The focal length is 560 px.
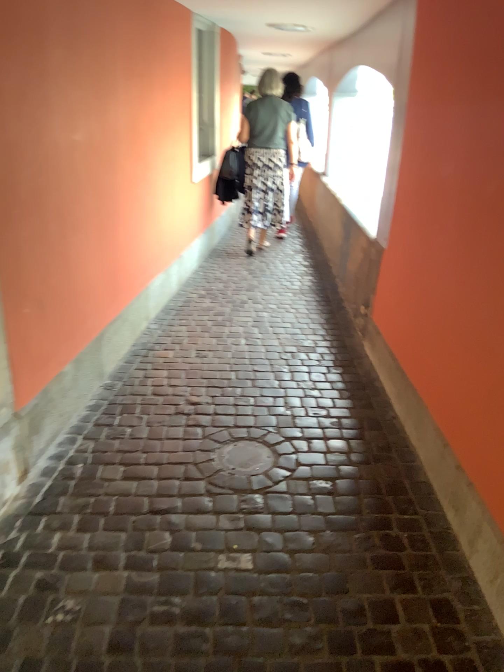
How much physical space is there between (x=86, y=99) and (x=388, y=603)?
239 cm

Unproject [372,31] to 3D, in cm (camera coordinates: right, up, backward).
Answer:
(76, 186, -347)

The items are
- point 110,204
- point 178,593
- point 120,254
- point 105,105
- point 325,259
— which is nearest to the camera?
point 178,593

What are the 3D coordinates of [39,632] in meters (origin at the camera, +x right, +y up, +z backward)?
(-0.61, -0.88, -1.60)

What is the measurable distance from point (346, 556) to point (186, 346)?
70.5 inches

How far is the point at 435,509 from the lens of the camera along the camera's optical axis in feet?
6.88

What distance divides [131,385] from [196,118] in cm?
285

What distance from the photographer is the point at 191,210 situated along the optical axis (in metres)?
4.86

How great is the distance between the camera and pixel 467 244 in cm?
196

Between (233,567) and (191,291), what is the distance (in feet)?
8.93

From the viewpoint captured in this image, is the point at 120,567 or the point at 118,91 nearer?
the point at 120,567

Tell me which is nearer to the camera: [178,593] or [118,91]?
[178,593]

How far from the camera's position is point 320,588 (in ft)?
5.80

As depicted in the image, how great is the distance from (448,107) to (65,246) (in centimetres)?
169

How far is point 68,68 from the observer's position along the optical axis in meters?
2.34

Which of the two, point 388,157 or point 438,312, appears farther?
point 388,157

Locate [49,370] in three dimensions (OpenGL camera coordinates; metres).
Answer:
(-0.86, -0.18, -2.38)

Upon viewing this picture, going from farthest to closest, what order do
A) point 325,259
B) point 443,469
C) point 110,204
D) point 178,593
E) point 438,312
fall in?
point 325,259 > point 110,204 > point 438,312 > point 443,469 > point 178,593

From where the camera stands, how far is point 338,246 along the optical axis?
14.5 ft

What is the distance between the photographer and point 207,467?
231 centimetres

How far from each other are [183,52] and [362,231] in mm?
2041

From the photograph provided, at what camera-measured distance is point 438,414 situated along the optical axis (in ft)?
7.06

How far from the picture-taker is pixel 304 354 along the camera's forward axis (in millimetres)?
3328
